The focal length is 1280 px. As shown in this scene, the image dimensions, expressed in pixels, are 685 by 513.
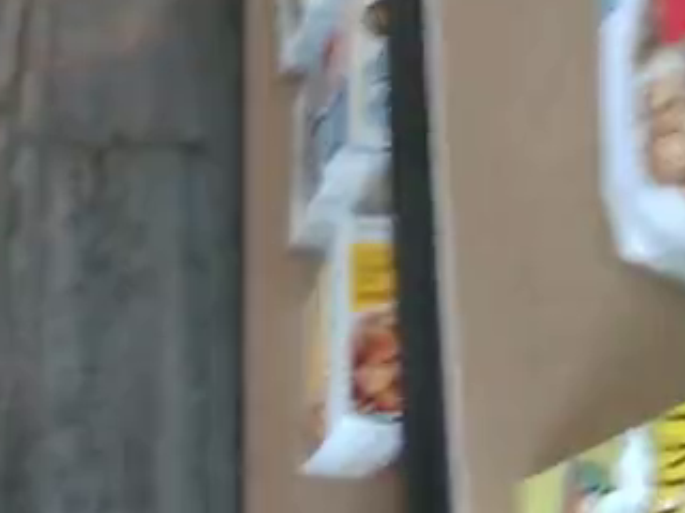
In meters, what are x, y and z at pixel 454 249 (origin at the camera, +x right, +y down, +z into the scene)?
(0.030, -0.002, 0.352)

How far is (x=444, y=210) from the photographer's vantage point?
35.7 cm

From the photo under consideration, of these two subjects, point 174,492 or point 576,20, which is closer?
point 576,20

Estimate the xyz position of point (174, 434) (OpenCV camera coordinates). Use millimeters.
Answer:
(-137, 146, 1055)

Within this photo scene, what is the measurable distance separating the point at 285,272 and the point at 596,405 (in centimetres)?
70.7

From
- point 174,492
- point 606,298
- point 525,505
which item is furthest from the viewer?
point 174,492

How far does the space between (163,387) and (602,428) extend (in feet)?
2.49

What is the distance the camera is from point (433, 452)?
0.35 m

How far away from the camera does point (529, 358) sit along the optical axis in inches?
13.56

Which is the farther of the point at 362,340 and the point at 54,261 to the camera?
the point at 54,261

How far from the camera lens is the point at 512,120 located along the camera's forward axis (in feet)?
1.20

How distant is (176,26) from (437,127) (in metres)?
0.86

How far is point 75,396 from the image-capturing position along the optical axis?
1.05 meters

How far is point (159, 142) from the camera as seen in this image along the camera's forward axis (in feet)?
3.75

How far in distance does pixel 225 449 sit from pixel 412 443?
697 mm

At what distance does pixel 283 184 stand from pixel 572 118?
701mm

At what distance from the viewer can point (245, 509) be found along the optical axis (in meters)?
0.98

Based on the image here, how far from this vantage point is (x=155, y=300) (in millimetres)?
1091

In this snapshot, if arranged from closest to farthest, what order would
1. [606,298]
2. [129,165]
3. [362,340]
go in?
[606,298] < [362,340] < [129,165]

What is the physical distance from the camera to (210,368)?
107.9cm

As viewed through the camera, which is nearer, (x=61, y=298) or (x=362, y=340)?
(x=362, y=340)

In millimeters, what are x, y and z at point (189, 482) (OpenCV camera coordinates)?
(-123, 182, 1044)

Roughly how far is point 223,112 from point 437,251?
0.82 m
